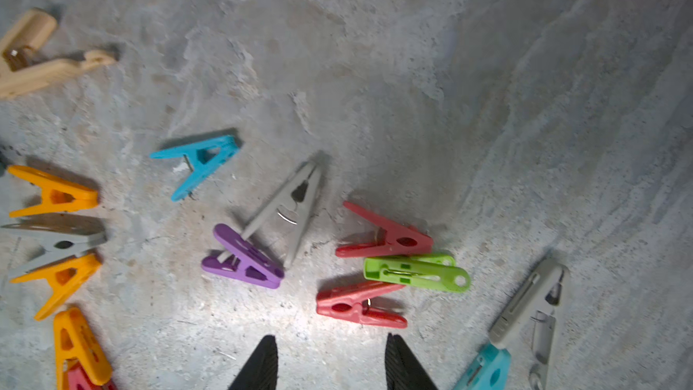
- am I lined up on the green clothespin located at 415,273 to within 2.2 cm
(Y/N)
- N
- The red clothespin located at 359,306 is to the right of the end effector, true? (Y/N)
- Y
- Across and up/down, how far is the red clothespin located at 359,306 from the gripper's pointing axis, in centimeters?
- 2.1 cm right, 3.4 cm down
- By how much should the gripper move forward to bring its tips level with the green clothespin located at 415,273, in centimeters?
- Around 5.3 cm
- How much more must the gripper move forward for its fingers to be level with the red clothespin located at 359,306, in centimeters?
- Around 5.1 cm
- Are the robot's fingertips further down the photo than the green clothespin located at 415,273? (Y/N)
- Y
